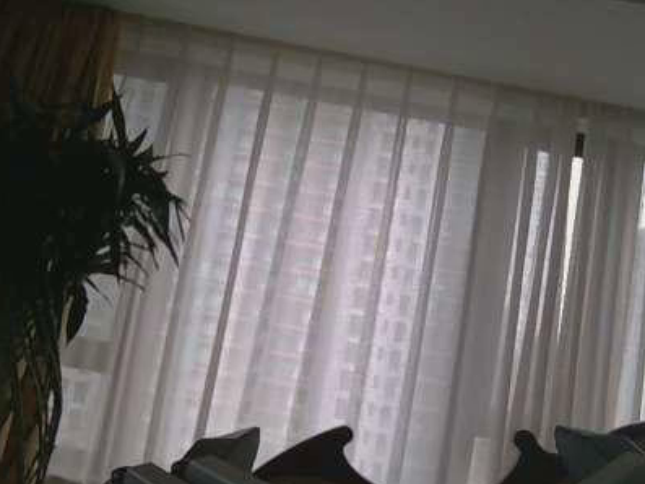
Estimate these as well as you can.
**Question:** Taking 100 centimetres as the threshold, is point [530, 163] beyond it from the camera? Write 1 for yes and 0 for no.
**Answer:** 1

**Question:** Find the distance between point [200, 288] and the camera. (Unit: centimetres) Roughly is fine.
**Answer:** 257 centimetres

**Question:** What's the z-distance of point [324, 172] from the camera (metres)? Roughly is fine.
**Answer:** 2.65 metres

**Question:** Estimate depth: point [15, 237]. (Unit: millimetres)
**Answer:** 1803 millimetres

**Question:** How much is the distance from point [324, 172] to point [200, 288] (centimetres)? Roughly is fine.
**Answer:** 68 centimetres

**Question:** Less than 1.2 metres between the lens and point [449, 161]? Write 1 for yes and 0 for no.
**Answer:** 0

